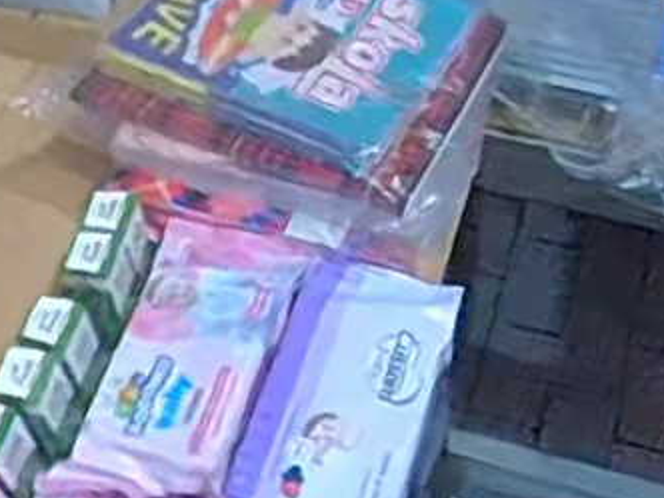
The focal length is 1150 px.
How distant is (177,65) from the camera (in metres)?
0.75

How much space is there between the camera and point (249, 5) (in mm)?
779

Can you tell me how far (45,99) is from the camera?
756mm

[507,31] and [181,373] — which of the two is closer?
[181,373]

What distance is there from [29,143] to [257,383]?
0.990ft

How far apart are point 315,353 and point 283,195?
105mm

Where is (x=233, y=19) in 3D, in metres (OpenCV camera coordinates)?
(-0.067, -0.157, 0.775)

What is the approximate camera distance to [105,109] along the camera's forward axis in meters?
0.76

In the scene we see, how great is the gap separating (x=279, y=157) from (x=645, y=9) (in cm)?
26.9

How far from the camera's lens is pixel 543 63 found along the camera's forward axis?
80.9 cm

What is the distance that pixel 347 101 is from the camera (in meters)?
0.72

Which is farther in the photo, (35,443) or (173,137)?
(173,137)

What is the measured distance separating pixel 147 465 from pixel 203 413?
1.60 inches

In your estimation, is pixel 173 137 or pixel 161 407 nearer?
pixel 161 407

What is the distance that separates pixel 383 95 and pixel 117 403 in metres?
0.25

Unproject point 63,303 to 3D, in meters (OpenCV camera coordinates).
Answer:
(-0.157, 0.031, 0.682)

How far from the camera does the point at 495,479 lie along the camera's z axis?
4.542 feet

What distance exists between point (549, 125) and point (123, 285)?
13.35 inches

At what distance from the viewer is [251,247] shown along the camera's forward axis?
0.75 meters

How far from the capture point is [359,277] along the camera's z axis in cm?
72.0

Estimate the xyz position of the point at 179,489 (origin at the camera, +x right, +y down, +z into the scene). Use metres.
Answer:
(-0.083, 0.129, 0.643)
